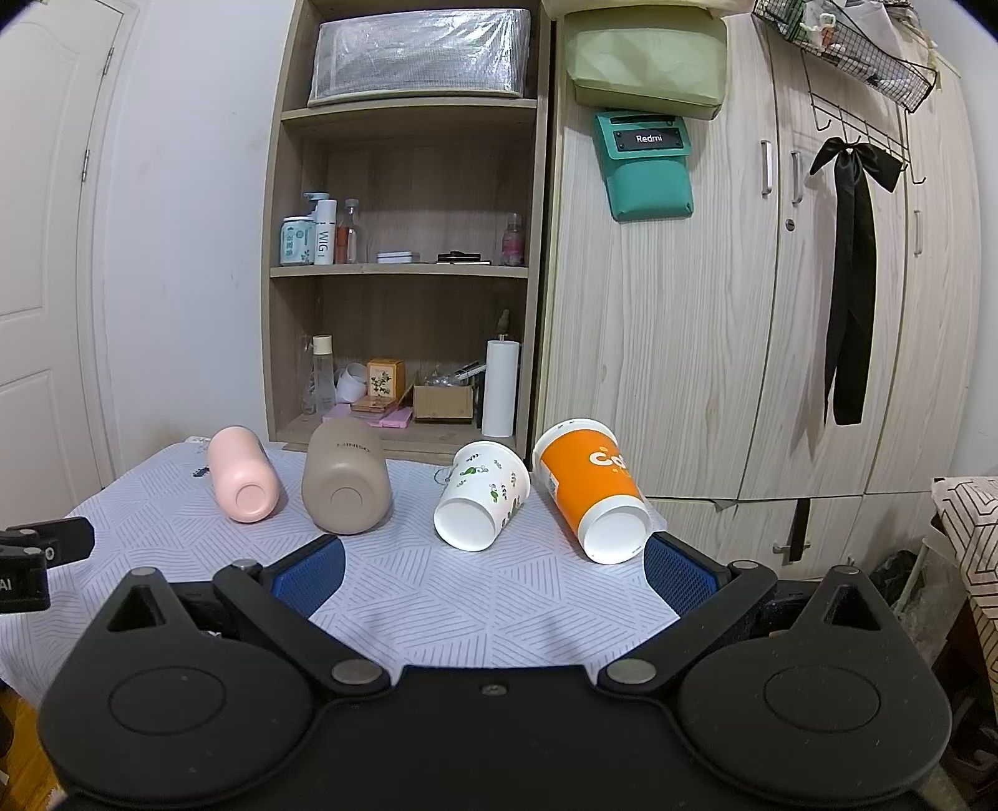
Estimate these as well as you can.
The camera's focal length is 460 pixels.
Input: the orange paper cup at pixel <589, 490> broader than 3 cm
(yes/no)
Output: Yes
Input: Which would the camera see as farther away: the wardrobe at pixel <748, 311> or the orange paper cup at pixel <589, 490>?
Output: the wardrobe
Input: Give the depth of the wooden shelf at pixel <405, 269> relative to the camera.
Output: 73.5 cm.
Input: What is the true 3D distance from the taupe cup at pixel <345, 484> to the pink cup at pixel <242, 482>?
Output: ~9.6 cm
